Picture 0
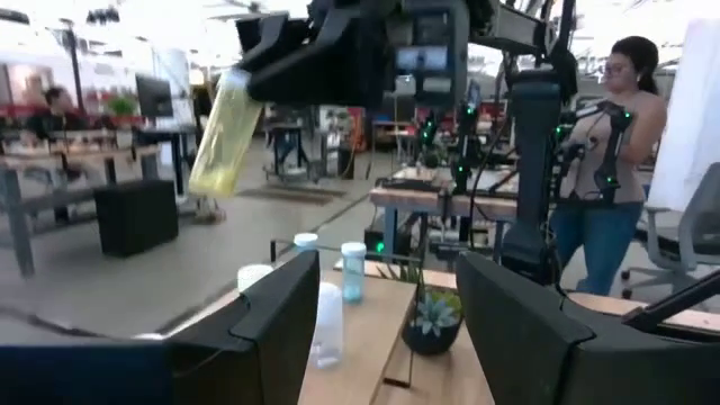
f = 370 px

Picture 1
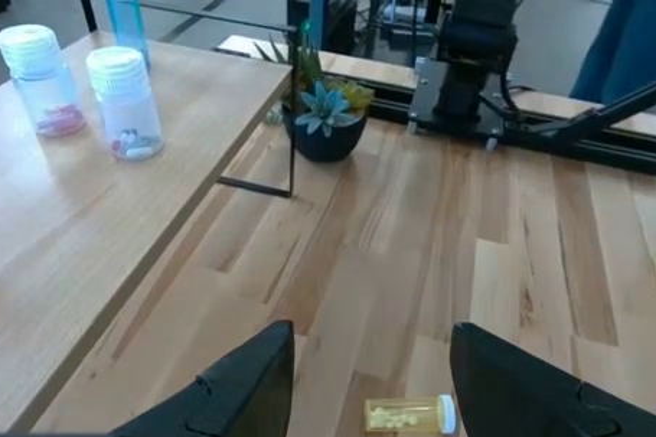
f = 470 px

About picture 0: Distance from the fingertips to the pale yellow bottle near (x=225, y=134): 12.7 centimetres.
